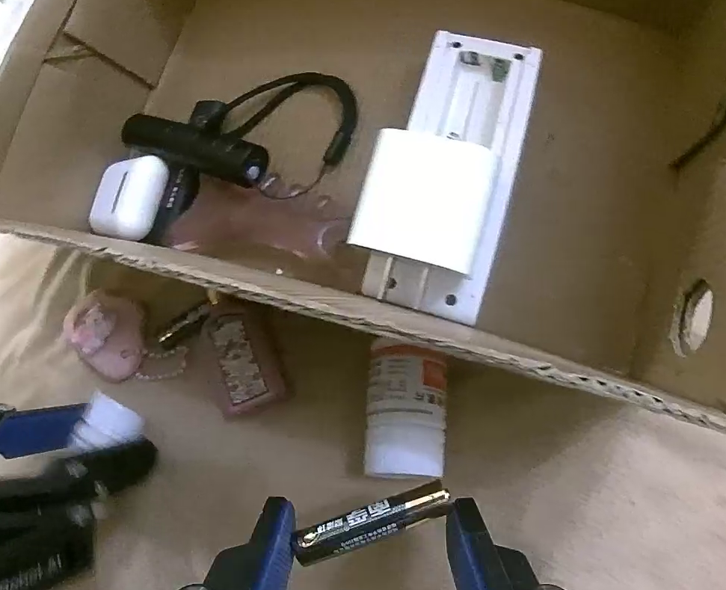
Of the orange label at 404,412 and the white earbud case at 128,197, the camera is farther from the white earbud case.
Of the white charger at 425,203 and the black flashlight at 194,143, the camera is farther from the black flashlight.
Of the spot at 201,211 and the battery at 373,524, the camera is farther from the spot at 201,211.
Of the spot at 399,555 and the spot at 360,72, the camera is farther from the spot at 360,72.
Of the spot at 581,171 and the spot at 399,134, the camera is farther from the spot at 581,171.
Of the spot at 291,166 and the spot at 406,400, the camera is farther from the spot at 291,166.
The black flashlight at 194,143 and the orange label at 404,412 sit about 14.9 cm from each other.
